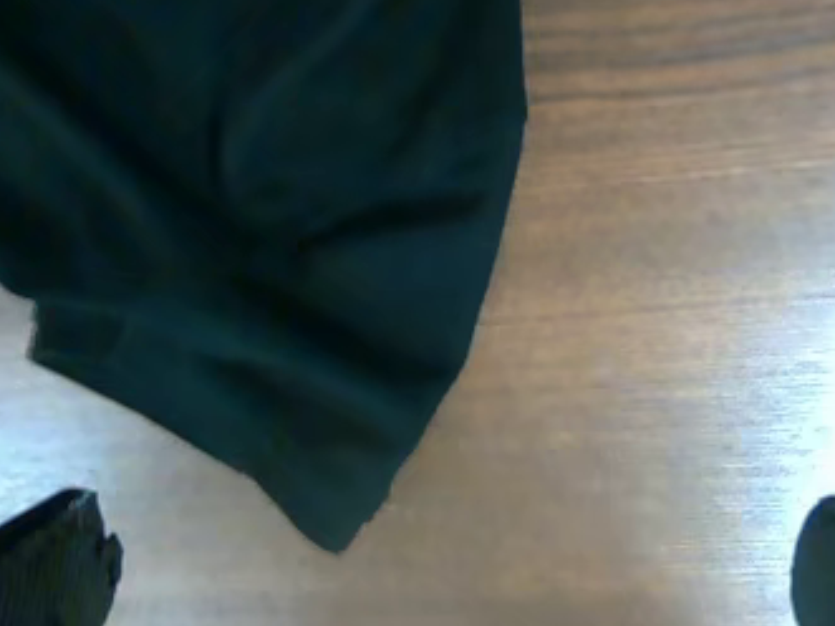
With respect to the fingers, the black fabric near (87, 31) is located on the left.
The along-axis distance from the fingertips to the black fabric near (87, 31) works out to 21.6 cm.
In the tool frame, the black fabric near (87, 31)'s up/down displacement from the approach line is 1.7 cm up.
